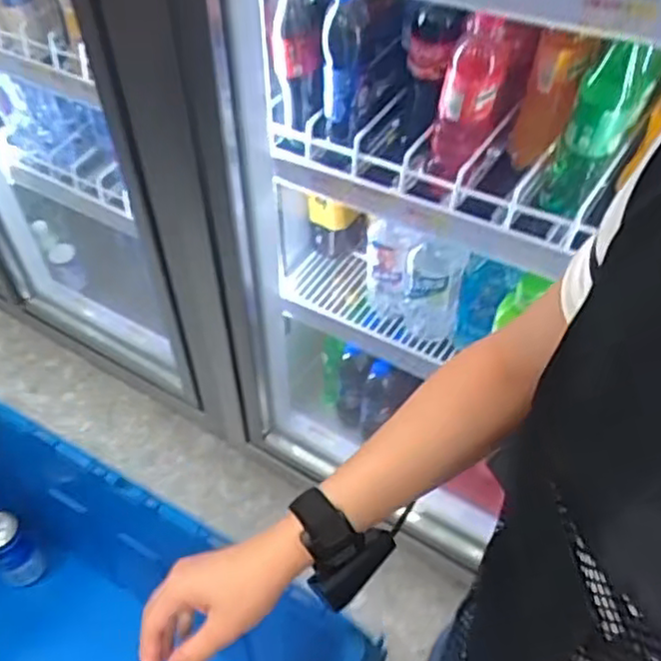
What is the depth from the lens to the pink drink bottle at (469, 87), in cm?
79.5
